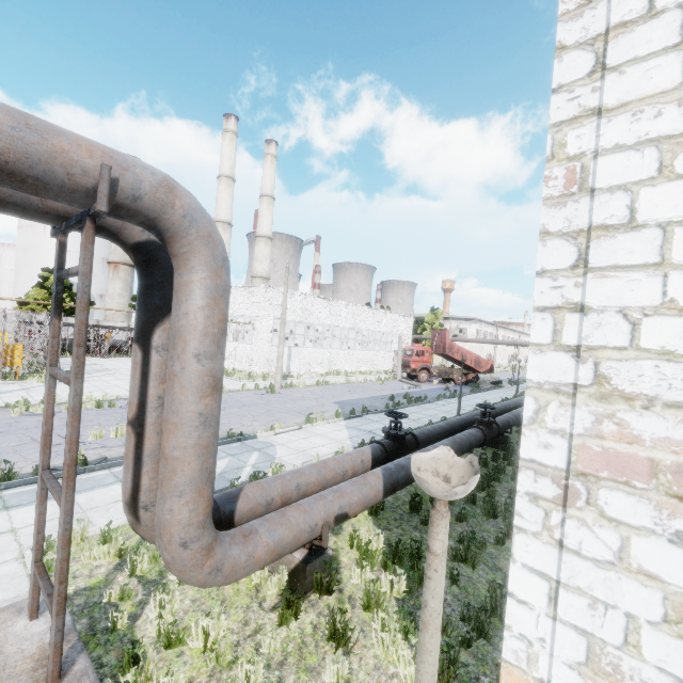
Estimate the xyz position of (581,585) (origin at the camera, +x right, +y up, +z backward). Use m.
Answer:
(1.52, -1.54, -2.16)

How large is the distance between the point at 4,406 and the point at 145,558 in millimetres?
13398

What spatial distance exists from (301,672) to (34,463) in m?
8.96

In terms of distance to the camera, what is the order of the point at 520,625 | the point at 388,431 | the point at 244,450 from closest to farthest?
the point at 520,625, the point at 388,431, the point at 244,450

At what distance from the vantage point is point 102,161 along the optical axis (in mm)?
2799

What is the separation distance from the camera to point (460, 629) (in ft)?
15.6

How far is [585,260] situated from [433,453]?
1.63m

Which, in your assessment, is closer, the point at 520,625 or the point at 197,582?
the point at 520,625

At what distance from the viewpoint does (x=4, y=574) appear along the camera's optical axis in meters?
5.04

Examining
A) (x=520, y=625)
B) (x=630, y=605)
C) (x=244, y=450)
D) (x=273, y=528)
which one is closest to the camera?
(x=630, y=605)

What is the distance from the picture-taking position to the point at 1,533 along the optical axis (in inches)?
235

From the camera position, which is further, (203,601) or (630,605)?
(203,601)

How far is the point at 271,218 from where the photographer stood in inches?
2061

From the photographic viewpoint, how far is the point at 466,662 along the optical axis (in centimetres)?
425

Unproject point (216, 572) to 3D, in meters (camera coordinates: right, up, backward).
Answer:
(-1.42, -2.62, -3.87)

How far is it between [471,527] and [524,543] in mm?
5972

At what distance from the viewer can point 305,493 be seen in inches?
252

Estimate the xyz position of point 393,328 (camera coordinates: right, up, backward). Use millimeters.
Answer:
(6863, 1769, -45281)

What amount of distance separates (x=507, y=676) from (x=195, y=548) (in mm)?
3006

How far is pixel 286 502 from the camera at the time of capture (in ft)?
19.9

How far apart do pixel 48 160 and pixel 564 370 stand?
13.1ft

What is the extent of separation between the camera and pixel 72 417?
2.98 m

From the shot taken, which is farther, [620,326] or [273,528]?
[273,528]
